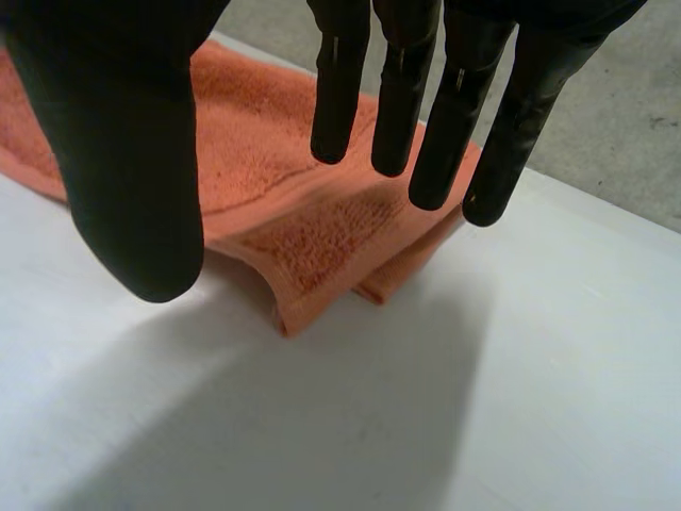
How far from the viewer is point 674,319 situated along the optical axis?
0.367m

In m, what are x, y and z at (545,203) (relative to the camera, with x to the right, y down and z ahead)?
(0.240, -0.055, 0.480)

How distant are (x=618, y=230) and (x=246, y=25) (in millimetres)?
636

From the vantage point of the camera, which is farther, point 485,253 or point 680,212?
point 680,212

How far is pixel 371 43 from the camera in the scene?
24.28 inches

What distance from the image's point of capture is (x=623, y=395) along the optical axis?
0.285 m

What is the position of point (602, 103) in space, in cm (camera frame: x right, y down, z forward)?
(33.1, -18.4, 51.6)

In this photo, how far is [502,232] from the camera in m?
0.401

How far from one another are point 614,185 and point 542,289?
288 millimetres

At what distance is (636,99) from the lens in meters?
0.499

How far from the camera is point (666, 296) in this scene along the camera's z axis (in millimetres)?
393

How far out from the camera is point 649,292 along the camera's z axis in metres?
0.392

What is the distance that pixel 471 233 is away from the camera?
1.263 feet

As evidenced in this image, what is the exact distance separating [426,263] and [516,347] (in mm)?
90

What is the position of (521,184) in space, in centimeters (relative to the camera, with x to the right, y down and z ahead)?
(22.4, -8.1, 50.5)

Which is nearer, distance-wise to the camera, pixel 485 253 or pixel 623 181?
pixel 485 253

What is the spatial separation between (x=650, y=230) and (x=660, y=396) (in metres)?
0.287

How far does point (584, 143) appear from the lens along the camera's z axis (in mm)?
538

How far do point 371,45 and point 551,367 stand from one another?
51.7 cm

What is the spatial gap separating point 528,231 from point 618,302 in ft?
0.330

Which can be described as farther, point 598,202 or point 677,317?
point 598,202
